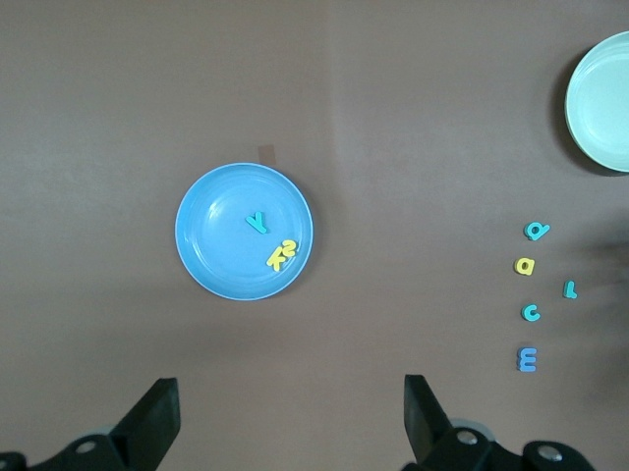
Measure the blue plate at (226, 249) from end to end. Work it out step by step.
Real span ≈ 19.7 cm
Opposite edges: (175, 231), (313, 231)
Span in the image = 313 − 175 = 138 px
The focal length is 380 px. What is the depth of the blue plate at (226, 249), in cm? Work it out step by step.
Depth = focal length × real span ÷ span in the image = 380 × 19.7 ÷ 138 = 54.2 cm
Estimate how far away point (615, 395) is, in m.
0.585
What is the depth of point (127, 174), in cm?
56.4
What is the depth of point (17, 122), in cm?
55.8
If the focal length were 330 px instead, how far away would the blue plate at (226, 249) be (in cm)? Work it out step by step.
Depth = focal length × real span ÷ span in the image = 330 × 19.7 ÷ 138 = 47.1 cm
